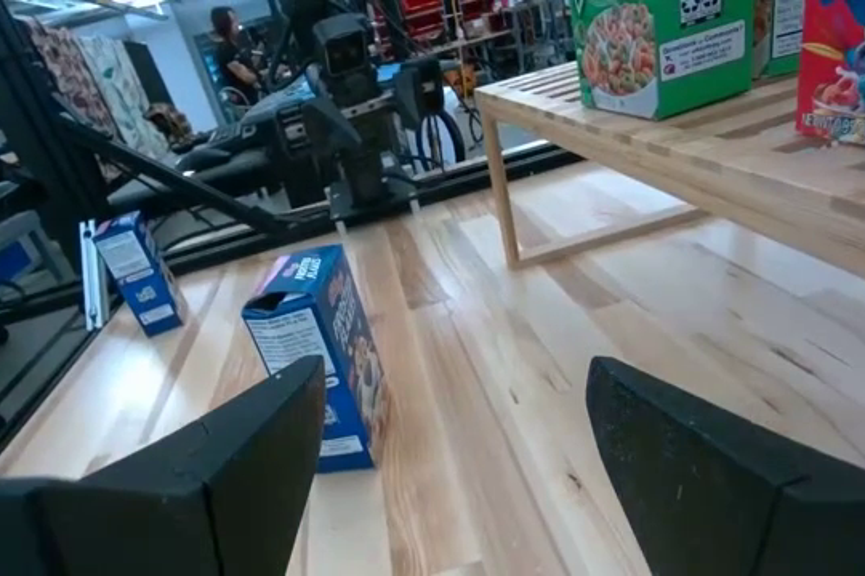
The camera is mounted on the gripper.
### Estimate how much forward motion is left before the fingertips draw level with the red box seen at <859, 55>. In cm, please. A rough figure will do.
About 6 cm.

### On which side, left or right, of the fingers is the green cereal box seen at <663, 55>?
Right.

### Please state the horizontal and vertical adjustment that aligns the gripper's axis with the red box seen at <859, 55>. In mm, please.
Right by 110 mm, then up by 67 mm.

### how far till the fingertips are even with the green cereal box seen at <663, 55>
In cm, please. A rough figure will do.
About 13 cm.

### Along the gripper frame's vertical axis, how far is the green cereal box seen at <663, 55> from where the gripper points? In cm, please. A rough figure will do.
Up by 7 cm.

